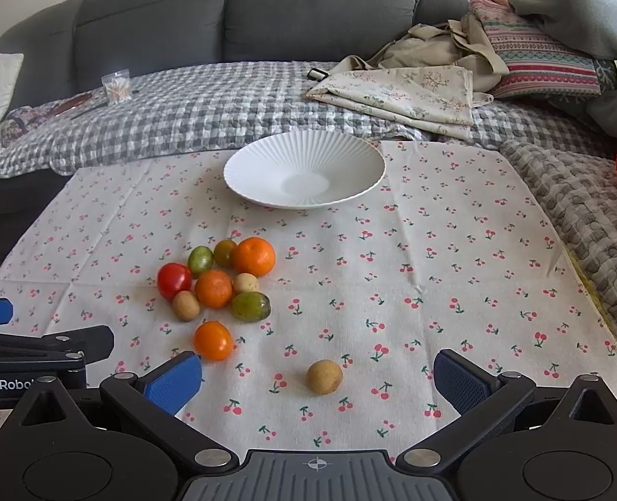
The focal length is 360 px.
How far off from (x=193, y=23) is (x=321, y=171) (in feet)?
2.667

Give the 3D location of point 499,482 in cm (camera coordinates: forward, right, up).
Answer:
(4.3, 3.1, -3.8)

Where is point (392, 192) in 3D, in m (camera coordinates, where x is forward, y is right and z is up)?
(0.473, 0.113, 0.080)

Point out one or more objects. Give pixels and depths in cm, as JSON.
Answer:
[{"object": "lone tan fruit", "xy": [325, 376], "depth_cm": 25.4}, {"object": "orange tomato", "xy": [212, 340], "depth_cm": 28.1}, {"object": "white ribbed plate", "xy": [304, 170], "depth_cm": 51.1}]

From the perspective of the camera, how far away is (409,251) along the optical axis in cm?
37.9

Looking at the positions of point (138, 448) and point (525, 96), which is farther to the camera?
point (525, 96)

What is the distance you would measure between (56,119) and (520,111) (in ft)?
3.778

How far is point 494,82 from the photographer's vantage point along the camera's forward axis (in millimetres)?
620

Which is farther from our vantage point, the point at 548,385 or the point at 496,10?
the point at 496,10

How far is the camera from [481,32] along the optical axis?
65.4 cm

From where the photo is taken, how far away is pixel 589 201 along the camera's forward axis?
1.154 feet

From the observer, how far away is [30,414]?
5.9cm

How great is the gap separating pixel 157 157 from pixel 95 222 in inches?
7.32

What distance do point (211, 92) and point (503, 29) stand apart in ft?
2.220

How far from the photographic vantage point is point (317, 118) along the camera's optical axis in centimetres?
58.4

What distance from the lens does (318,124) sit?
0.580 m

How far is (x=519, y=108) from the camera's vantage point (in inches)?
23.88
